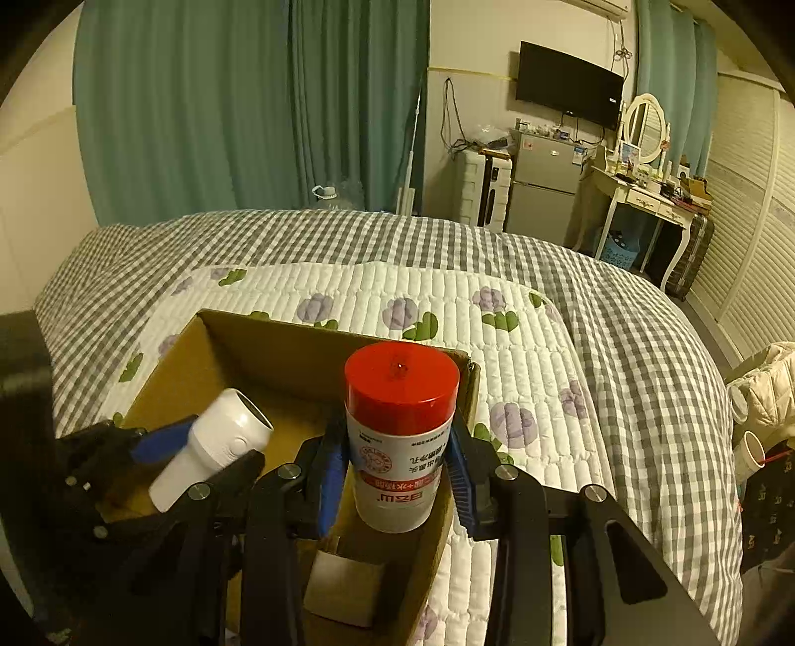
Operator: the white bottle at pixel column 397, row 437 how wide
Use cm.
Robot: approximately 3.2cm
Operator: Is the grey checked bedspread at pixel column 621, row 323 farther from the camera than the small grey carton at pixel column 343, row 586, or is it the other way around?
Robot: the grey checked bedspread
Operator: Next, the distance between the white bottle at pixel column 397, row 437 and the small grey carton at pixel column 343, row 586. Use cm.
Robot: approximately 16.5cm
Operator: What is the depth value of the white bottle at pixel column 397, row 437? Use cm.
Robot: approximately 8.3cm
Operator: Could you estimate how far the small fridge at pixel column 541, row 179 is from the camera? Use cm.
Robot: approximately 142.3cm
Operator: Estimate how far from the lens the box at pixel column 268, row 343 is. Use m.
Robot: approximately 0.215m
